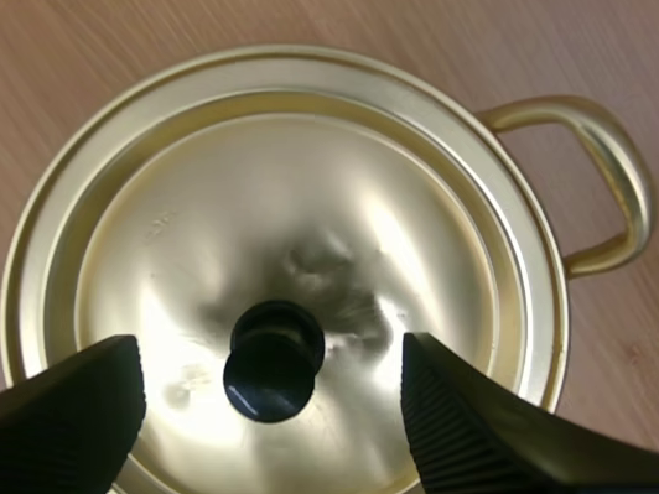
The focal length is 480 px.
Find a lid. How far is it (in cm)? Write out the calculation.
Location: (310, 180)
Edges: (4, 287), (564, 287)
Apparent span = 564 − 4 = 560 px
Real span ≈ 16.9 cm
Distance from the camera = focal length × real span ÷ apparent span = 480 × 16.9 ÷ 560 = 14.5 cm
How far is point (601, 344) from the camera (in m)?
0.218
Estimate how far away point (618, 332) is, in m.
0.218
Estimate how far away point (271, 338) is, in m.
0.123
